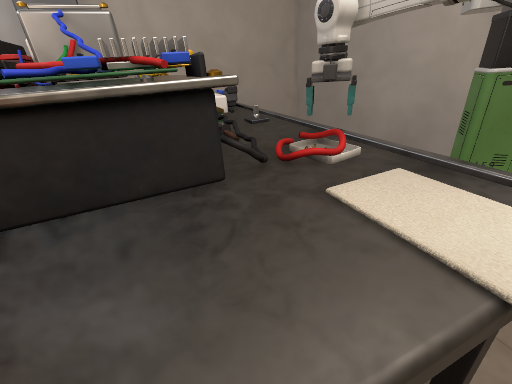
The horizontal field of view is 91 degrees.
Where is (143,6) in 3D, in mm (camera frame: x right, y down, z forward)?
(-1246, -2055, 2790)

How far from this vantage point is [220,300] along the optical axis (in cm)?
31.0

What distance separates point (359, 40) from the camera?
268.6 centimetres

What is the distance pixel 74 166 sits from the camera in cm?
48.9

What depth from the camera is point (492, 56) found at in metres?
0.93

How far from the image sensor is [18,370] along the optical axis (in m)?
0.25

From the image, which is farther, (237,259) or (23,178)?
(23,178)

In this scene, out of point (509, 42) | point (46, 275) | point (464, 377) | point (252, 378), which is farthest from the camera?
point (509, 42)

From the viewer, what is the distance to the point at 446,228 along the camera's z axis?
38.5 centimetres

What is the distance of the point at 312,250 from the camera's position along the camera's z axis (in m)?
0.38

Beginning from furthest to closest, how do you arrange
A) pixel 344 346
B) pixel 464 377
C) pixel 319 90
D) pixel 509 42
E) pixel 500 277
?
pixel 319 90
pixel 509 42
pixel 464 377
pixel 500 277
pixel 344 346

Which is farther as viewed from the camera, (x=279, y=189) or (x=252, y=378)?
(x=279, y=189)

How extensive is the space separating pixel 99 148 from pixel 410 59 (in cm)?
266.9

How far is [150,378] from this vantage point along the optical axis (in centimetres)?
23.6

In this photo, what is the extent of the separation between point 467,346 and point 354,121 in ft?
10.11

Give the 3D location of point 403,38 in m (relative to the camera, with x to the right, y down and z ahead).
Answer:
(1.324, -1.378, 2.260)

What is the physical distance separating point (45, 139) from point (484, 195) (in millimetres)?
832

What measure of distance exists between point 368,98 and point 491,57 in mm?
1934

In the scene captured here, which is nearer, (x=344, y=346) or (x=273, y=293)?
(x=344, y=346)

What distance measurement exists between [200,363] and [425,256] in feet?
1.05

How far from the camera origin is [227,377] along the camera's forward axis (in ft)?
0.76

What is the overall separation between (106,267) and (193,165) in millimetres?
282

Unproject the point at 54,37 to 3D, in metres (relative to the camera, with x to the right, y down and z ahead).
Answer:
(-0.690, -0.529, 0.862)
